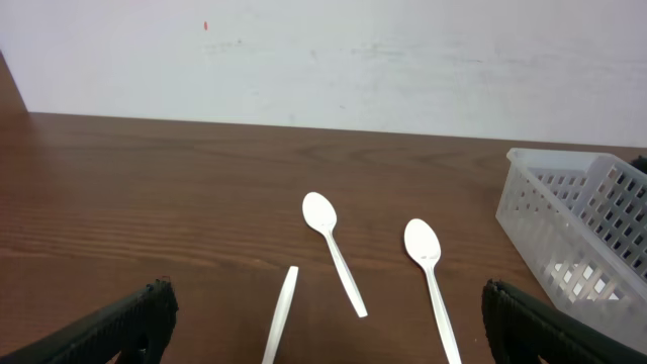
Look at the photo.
The Euclidean distance from the gripper fingertips to the spoon near (421, 241) is 11.1 inches.
Straight-line range from the fingertips to the white basket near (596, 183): 16.8 inches.
